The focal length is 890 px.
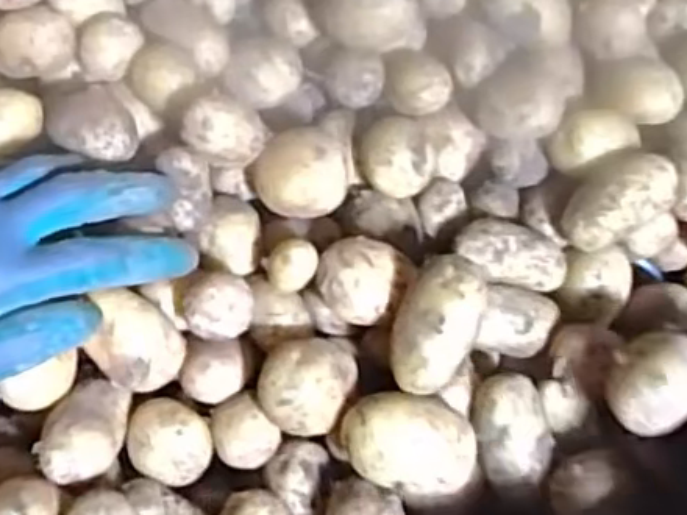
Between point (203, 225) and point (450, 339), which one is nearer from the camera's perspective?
point (450, 339)

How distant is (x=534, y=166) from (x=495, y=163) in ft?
0.070

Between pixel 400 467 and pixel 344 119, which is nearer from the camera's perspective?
pixel 400 467

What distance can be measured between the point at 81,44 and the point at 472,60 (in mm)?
211

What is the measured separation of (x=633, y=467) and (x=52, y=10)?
1.235 feet

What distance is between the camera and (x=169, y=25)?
0.489 meters

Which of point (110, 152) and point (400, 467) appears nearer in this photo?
point (400, 467)

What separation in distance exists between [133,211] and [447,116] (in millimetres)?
181

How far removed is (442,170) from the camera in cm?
49.4

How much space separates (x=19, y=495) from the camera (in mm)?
394

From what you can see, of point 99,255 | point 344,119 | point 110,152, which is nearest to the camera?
point 99,255

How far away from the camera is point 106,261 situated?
1.324 ft

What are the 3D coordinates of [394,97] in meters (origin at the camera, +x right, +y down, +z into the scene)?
(0.028, -0.088, 0.488)

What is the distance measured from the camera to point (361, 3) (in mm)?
463

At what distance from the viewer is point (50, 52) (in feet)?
1.517

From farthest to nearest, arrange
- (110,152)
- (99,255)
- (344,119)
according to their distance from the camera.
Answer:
1. (344,119)
2. (110,152)
3. (99,255)

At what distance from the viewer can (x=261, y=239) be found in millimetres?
479

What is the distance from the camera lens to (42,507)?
0.394 meters

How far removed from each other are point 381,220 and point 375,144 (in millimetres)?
41

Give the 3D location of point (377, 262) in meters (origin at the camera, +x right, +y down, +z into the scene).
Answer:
(0.017, 0.003, 0.442)

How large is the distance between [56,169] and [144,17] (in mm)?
118

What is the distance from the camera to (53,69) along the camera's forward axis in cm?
48.7

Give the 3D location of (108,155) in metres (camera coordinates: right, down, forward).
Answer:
(-0.120, -0.052, 0.452)
